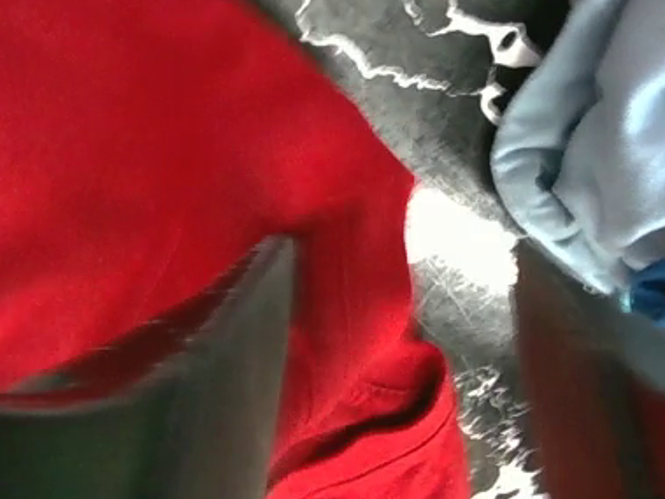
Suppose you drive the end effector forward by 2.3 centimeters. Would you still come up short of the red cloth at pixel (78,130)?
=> no
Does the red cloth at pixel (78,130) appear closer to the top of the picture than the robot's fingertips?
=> yes
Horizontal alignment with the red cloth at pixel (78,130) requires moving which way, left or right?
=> left
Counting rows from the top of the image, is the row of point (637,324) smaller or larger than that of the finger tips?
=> larger
